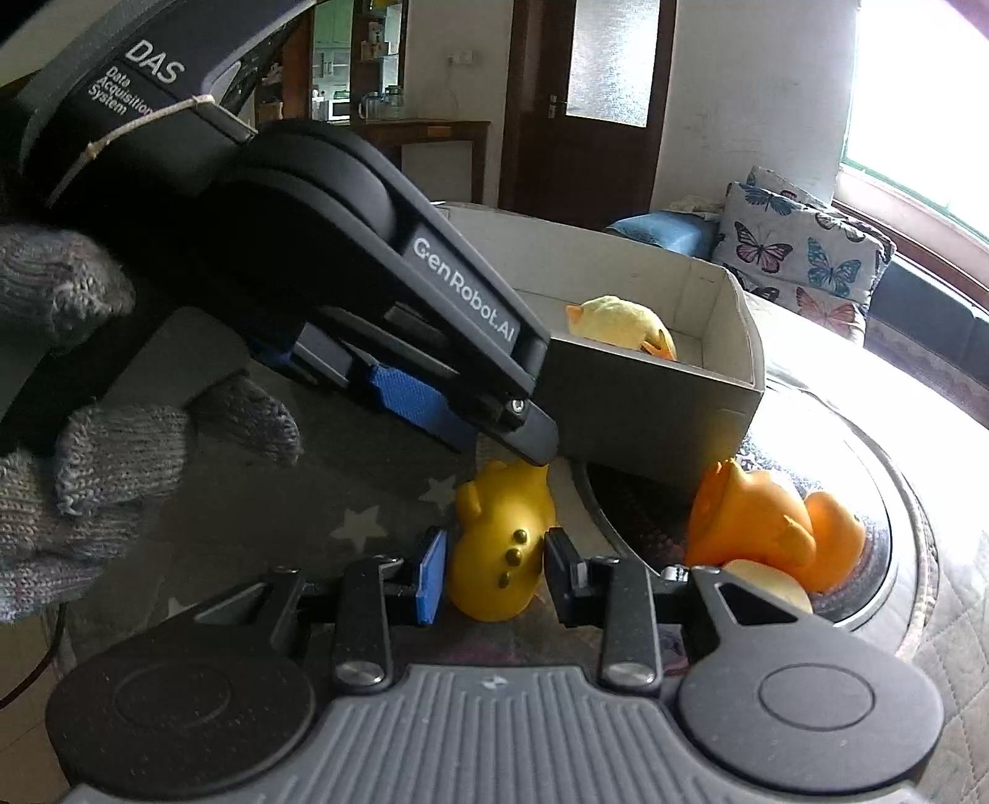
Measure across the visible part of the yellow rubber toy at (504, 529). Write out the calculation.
True size ≈ 5.2 cm
Edge pixels: (494, 622), (512, 463)
Apparent size = √((512 − 494)² + (622 − 463)²) = 160 px
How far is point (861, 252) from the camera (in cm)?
107.3
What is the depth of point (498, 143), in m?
2.115
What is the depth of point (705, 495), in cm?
19.6
